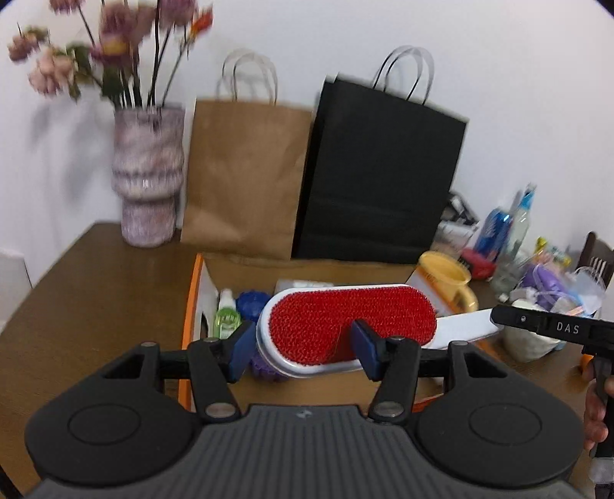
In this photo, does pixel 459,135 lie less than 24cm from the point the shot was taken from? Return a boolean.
False
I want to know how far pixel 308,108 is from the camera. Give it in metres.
About 0.433m
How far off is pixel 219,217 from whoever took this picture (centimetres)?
About 49.0cm
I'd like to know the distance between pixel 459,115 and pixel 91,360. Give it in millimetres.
About 763mm
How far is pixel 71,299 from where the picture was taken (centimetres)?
About 30.1cm
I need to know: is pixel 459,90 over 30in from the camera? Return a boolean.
False
